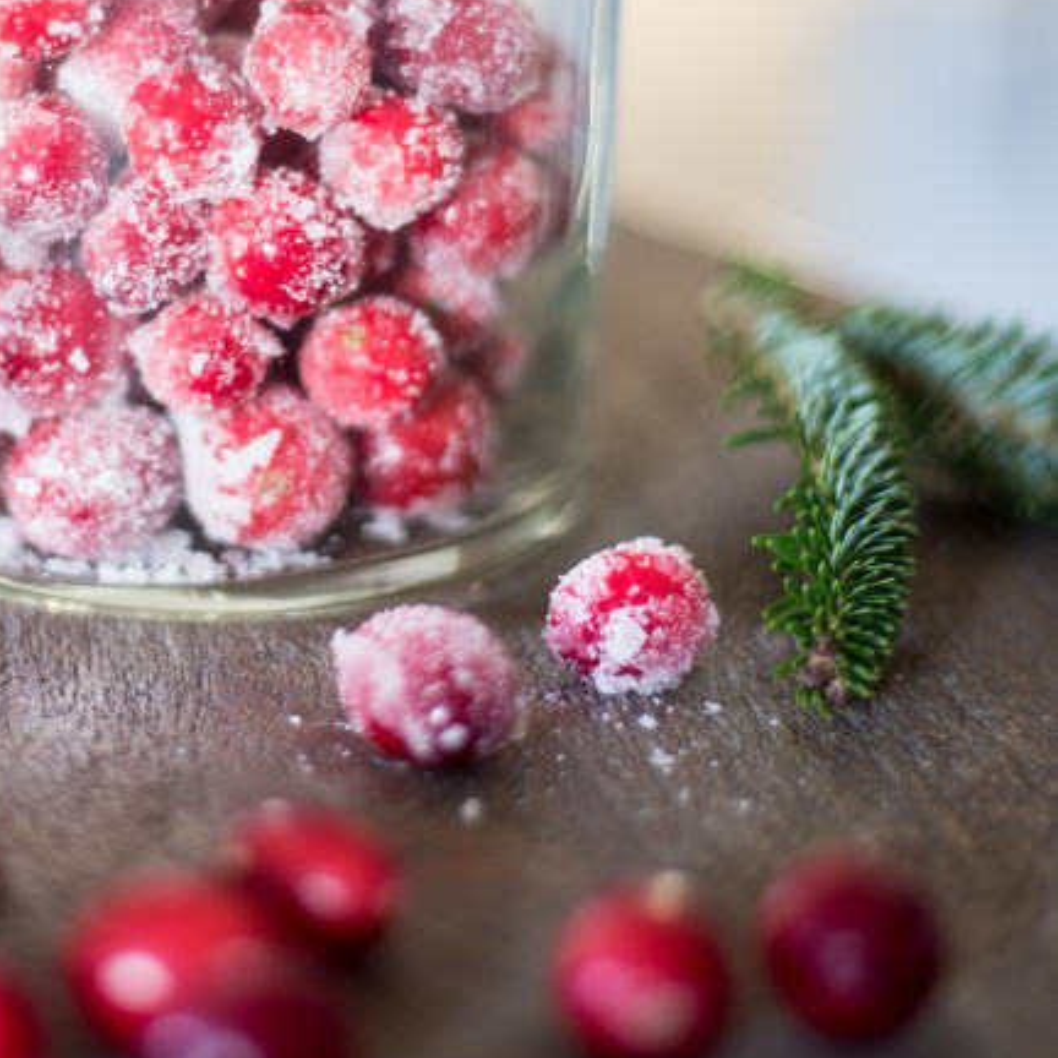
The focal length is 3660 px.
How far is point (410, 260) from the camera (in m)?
0.354
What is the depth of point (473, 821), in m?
0.330
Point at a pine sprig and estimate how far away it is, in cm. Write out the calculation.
Pixel: (829, 483)
Opposite edges: (772, 273), (868, 694)
Span in the image = sqrt((868 - 772)^2 + (694 - 273)^2) = 432 px
Actual span: about 4.3 cm
Distance from the camera = focal length * actual span / span in the image = 3660 * 4.3 / 432 = 36.4 cm
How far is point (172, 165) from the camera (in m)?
0.342
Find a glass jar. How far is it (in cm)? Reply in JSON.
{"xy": [202, 3], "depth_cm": 35.3}
